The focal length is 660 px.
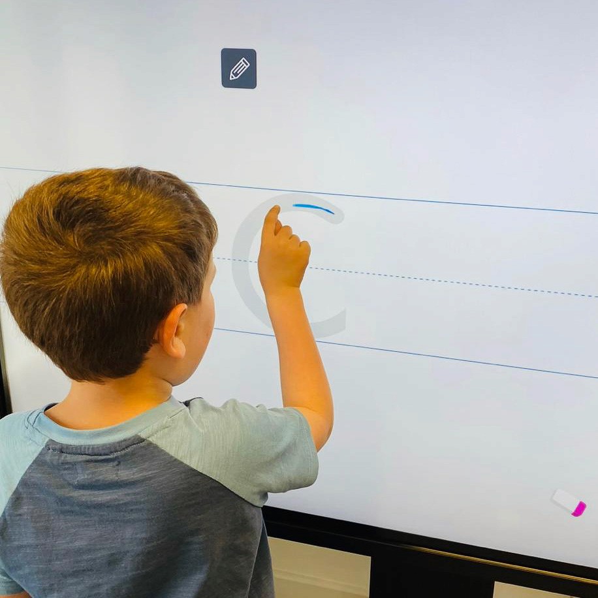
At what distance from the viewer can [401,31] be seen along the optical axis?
0.62 meters

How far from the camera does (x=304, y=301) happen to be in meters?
0.74

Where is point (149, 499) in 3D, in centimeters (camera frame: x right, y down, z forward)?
(-11, 15, 48)

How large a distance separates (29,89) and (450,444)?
2.06 ft

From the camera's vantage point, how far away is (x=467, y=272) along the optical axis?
674 millimetres

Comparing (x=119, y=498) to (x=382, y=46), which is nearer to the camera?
(x=119, y=498)

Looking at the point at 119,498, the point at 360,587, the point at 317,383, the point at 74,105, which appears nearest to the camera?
the point at 119,498

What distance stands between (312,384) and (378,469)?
240 millimetres

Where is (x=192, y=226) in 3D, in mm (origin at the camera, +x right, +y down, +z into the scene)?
(-79, -54, 488)

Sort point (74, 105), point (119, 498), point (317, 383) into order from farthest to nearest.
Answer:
1. point (74, 105)
2. point (317, 383)
3. point (119, 498)

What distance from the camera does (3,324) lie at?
86 cm

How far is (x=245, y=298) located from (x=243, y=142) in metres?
0.18

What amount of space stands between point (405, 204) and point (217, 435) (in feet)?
1.02

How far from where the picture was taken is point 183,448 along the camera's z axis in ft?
1.61

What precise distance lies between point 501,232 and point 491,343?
12cm

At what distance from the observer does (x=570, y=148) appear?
2.01ft

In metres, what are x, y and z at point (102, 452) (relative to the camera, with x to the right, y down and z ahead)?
(-0.15, 0.11, 0.49)

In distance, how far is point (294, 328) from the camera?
613 millimetres

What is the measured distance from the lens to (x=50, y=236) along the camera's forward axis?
449mm

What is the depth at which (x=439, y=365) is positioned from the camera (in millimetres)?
715

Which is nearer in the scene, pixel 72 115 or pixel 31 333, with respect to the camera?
pixel 31 333

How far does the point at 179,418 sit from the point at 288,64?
1.21 ft

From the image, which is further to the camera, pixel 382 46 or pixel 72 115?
pixel 72 115
